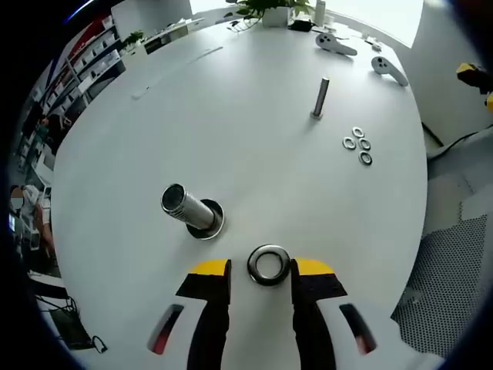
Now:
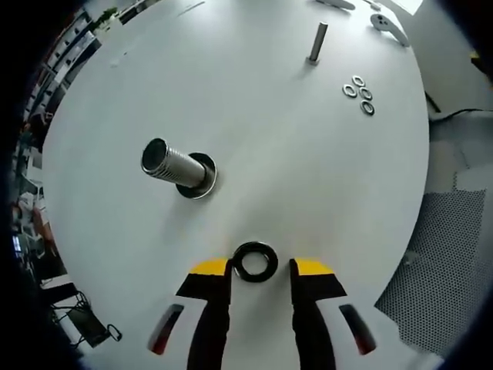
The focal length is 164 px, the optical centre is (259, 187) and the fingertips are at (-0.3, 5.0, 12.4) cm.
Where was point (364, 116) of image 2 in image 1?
[362, 166]
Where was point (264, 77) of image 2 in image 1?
[271, 131]
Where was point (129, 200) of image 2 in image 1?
[139, 228]
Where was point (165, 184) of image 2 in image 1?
[177, 221]
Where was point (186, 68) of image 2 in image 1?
[202, 114]
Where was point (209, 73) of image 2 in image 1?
[223, 123]
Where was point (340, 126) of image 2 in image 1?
[339, 178]
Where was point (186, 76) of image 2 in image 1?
[202, 123]
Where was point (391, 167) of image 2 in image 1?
[388, 212]
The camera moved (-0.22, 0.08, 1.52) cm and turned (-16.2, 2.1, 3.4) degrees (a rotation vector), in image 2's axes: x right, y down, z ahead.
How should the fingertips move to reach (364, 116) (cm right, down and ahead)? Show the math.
Same point in image 1: (362, 166)
Lens distortion: too large to triangulate
Estimated depth ≈ 13.8 cm
Right of the camera ≈ 11.4 cm
Down from the camera ≈ -7.8 cm
Offset = (right, down, depth) − fingertips = (11.4, -7.8, 13.8) − (-0.3, 5.0, 12.4) = (11.7, -12.8, 1.4) cm
Would the fingertips close on that exact spot? no
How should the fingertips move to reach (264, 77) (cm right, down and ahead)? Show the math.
Same point in image 1: (271, 131)
Lens distortion: too large to triangulate
Estimated depth ≈ 14.3 cm
Right of the camera ≈ 0.5 cm
Down from the camera ≈ -11.6 cm
Offset = (right, down, depth) − fingertips = (0.5, -11.6, 14.3) − (-0.3, 5.0, 12.4) = (0.8, -16.6, 1.9) cm
Would the fingertips close on that exact spot? no
